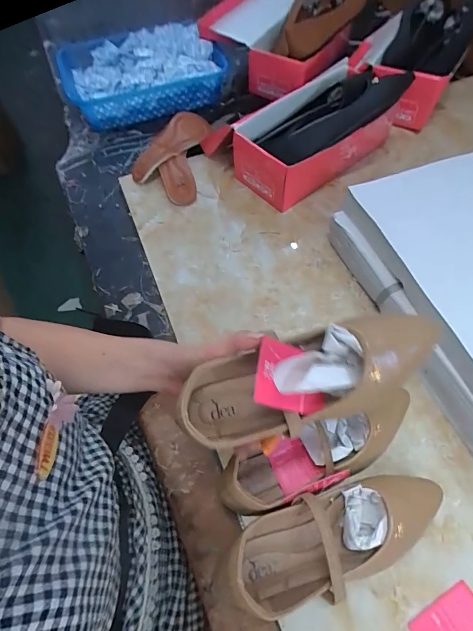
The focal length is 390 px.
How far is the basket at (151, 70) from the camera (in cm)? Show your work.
Endpoints: (64, 93), (224, 57)
Physical size ≈ 33.7 cm
Apparent size = sqrt((224 - 64)^2 + (93 - 57)^2) = 164 px
Distance = focal length * physical size / apparent size = 390 * 33.7 / 164 = 80.1 cm
